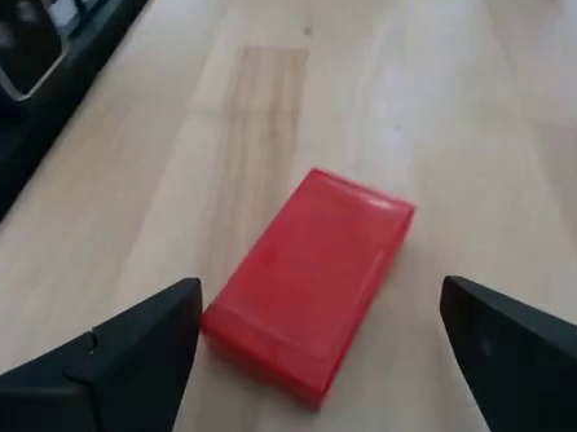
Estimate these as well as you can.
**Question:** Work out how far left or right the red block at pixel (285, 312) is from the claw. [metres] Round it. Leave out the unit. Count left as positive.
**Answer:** 0.01

